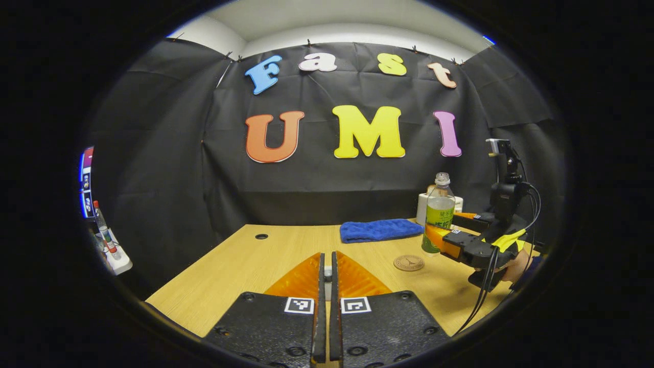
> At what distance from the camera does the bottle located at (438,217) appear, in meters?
0.239 m
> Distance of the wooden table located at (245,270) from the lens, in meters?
0.338 m
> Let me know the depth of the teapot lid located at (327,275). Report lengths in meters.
0.106 m
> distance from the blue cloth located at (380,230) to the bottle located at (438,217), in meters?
0.342 m
